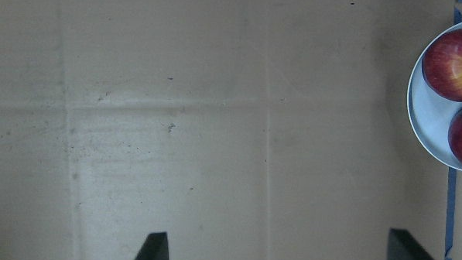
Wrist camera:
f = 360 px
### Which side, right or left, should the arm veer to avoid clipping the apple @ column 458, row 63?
Left

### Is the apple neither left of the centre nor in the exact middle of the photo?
Yes

